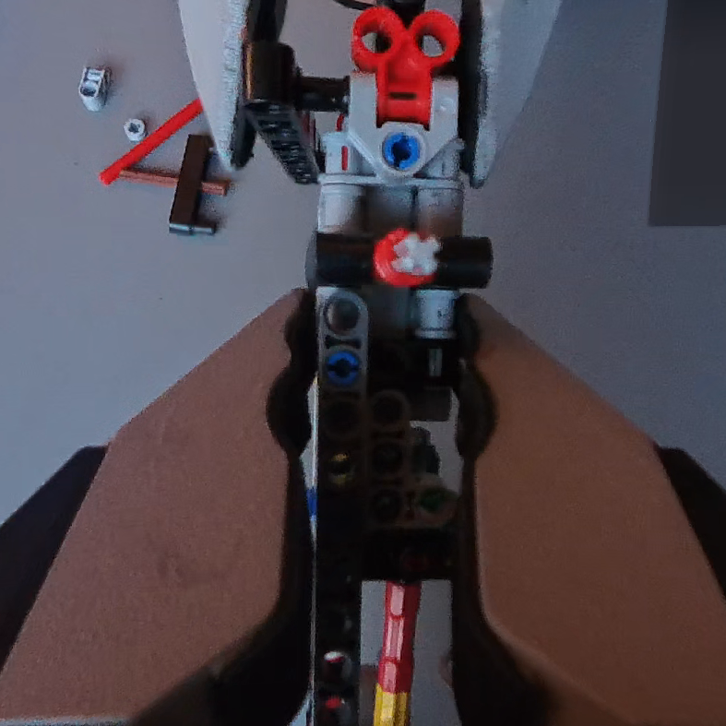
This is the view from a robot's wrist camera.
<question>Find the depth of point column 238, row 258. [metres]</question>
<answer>0.28 m.</answer>
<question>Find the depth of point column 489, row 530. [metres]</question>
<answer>0.08 m.</answer>
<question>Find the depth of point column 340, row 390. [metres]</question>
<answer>0.11 m.</answer>
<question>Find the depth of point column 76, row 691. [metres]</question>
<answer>0.07 m.</answer>
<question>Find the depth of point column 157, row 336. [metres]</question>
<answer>0.27 m.</answer>
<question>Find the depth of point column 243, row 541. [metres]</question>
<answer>0.08 m.</answer>
